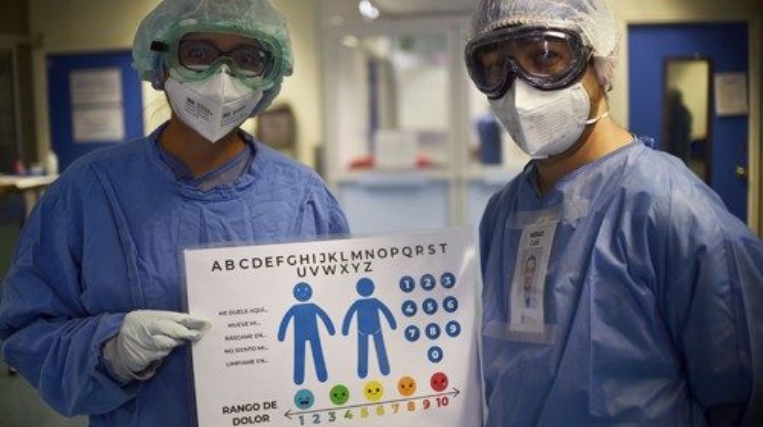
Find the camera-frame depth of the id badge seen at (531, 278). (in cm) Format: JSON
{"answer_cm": 139}
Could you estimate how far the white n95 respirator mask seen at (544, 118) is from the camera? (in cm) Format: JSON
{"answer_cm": 137}
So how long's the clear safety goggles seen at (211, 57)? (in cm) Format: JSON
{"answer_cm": 17}
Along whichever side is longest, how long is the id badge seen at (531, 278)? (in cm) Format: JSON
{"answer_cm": 14}
